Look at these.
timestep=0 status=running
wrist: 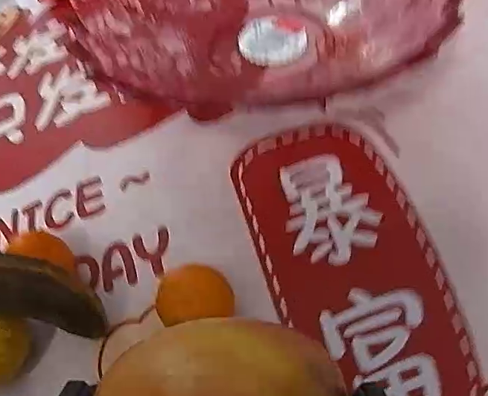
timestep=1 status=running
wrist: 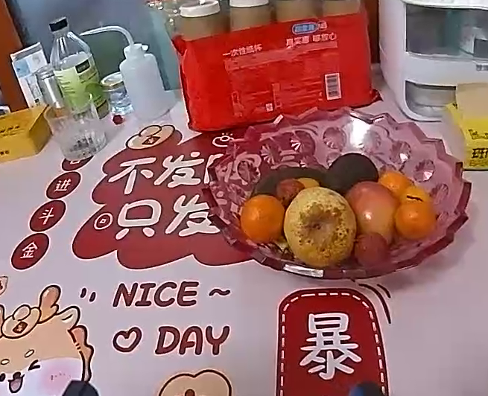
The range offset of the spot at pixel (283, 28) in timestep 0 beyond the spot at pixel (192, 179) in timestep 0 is 61 mm.
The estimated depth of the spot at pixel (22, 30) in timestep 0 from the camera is 431 mm.
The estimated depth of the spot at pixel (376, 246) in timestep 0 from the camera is 242 mm.
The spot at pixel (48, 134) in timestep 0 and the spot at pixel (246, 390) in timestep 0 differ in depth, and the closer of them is the spot at pixel (246, 390) in timestep 0.
